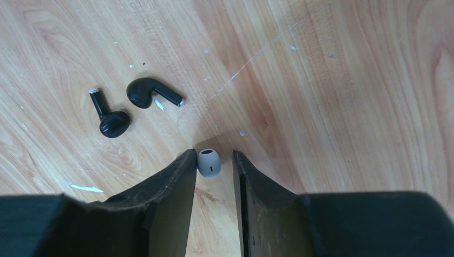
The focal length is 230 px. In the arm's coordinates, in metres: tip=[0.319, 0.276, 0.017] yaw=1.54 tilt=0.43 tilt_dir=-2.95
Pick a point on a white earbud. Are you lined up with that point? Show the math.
White earbud: pixel (209, 160)
Spot straight below the gripper: (215, 154)
Offset right in the image ≈ -0.004 m
Offset up in the image ≈ -0.001 m
Image right, in the arm's axes = (cos(yaw), sin(yaw)) = (cos(1.54), sin(1.54)) = (0.031, 1.000)
Image up, in the arm's axes = (-sin(yaw), cos(yaw)) = (-1.000, 0.031)
Move = offset right * image right + offset up * image up = -0.004 * (0.031, 1.000) + (-0.001) * (-1.000, 0.031) = (0.001, -0.004) m
Goal = tip + move = (0.319, 0.276) + (0.001, -0.004) = (0.320, 0.272) m
Length of the move = sqrt(0.001^2 + (-0.004)^2) = 0.004 m
Lined up (within 0.02 m)? 0.004 < 0.02, so yes
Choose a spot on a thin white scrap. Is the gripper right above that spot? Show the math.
Thin white scrap: pixel (93, 189)
Spot straight below the gripper: (215, 154)
Offset right in the image ≈ -0.103 m
Offset up in the image ≈ -0.044 m
Image right, in the arm's axes = (cos(yaw), sin(yaw)) = (cos(1.54), sin(1.54)) = (0.031, 1.000)
Image up, in the arm's axes = (-sin(yaw), cos(yaw)) = (-1.000, 0.031)
Move = offset right * image right + offset up * image up = -0.103 * (0.031, 1.000) + (-0.044) * (-1.000, 0.031) = (0.041, -0.104) m
Goal = tip + move = (0.319, 0.276) + (0.041, -0.104) = (0.360, 0.172) m
Length of the move = sqrt(0.041^2 + (-0.104)^2) = 0.112 m
Lined up (within 0.02 m)? 0.112 >= 0.02, so no
